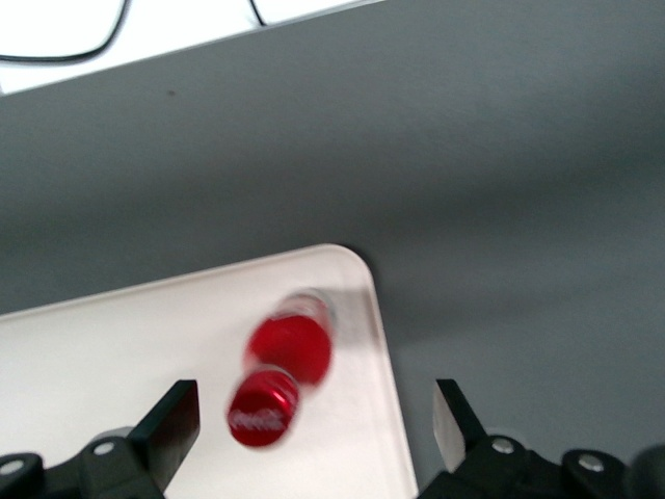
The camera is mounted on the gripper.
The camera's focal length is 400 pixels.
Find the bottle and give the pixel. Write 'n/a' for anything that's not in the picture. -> (275,379)
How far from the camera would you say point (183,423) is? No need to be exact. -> 13 cm
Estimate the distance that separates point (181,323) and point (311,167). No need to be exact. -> 17 cm
